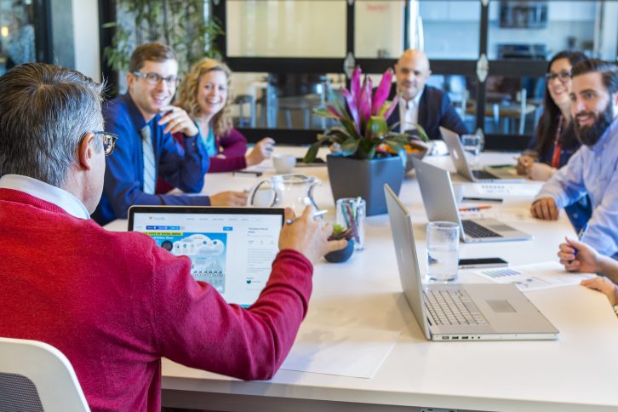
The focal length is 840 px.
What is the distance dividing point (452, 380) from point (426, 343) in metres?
0.20

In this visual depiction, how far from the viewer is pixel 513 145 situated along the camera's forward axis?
23.6 feet

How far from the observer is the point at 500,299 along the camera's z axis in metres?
1.87

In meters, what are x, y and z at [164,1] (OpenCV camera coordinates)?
(-1.18, -1.67, 6.89)

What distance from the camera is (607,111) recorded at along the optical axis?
3081 millimetres

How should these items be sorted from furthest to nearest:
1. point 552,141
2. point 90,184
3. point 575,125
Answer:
point 552,141 > point 575,125 > point 90,184

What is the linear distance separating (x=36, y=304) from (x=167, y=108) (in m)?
2.30

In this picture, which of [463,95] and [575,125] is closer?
[575,125]

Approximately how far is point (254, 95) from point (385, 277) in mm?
5571

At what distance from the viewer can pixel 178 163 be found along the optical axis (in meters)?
3.44

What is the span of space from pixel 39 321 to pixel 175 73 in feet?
7.78

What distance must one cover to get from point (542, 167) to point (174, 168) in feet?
5.43

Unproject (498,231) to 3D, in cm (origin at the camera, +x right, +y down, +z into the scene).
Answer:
(60, 8, 265)

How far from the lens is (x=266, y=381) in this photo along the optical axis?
144 centimetres

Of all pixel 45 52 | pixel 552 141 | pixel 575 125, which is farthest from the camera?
pixel 45 52

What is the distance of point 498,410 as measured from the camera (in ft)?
4.46

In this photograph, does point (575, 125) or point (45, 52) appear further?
point (45, 52)

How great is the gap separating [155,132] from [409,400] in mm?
2222

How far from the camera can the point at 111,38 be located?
7.38m

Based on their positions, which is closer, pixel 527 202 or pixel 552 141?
pixel 527 202

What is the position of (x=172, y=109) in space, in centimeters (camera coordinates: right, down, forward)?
(-55, -39, 336)

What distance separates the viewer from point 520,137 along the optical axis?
7209 millimetres

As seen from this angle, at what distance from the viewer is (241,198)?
2965mm
